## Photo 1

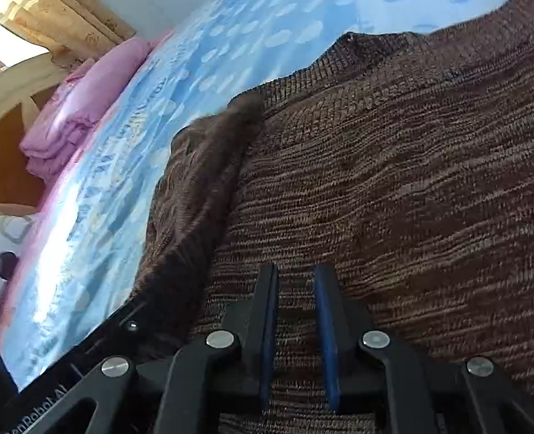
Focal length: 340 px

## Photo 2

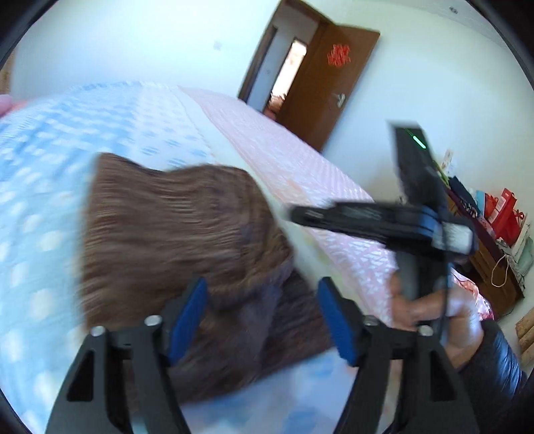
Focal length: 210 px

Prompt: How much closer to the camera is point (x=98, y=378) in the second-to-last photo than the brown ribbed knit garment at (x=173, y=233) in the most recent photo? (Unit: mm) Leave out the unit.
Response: 111

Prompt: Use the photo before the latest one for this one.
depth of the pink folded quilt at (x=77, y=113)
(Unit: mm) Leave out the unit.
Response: 936

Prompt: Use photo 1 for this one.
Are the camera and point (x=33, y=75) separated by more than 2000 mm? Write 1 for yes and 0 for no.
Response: 0

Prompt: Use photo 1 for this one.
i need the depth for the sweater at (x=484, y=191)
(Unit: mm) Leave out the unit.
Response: 102

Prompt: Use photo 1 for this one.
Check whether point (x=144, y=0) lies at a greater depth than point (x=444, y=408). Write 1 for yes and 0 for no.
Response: 1

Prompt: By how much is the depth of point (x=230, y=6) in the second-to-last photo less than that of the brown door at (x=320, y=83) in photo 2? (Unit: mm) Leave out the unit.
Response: 1386

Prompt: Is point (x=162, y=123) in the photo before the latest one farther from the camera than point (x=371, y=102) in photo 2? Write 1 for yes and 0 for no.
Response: 0

